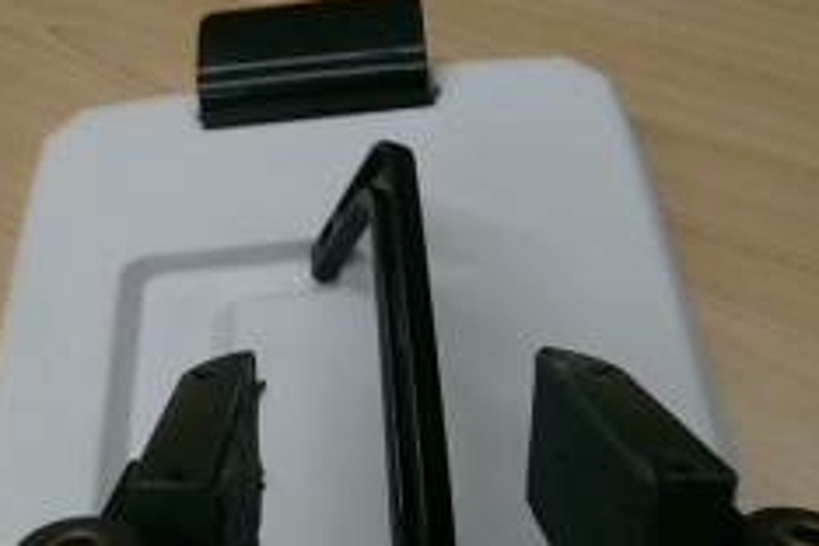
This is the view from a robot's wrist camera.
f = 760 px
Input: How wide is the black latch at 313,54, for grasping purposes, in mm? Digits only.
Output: 34
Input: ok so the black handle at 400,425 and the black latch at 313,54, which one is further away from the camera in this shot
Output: black latch
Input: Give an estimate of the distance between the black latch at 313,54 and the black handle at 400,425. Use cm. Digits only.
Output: 12.7
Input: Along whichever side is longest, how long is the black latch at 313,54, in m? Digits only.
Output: 0.064
